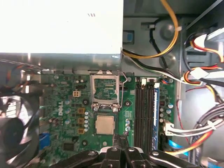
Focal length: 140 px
How much is the width of the cpu seen at column 105, row 124 in cm? 3.4 cm
Based on this photo, what's the distance between the green motherboard seen at column 66, row 105 and the black fan seen at column 14, row 130 in cm? 10.1 cm
Which is the more distant of the black fan seen at column 14, row 130 and the green motherboard seen at column 66, row 105? the green motherboard
please estimate depth for the cpu seen at column 105, row 124
(Unit: cm) 24.2 cm
